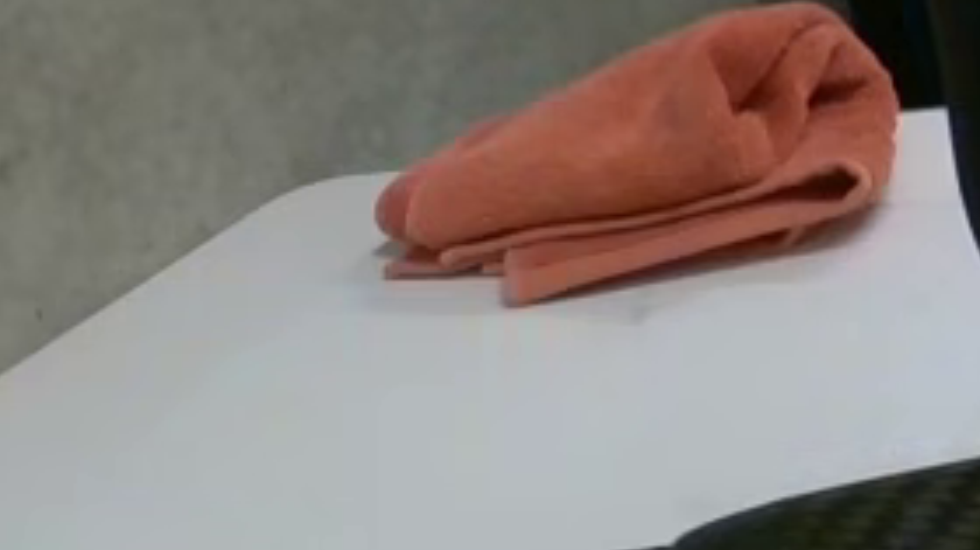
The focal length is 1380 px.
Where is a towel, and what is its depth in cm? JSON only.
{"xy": [743, 131], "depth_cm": 60.9}
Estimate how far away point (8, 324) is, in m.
0.809
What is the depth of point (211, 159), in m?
0.948
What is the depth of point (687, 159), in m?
0.606
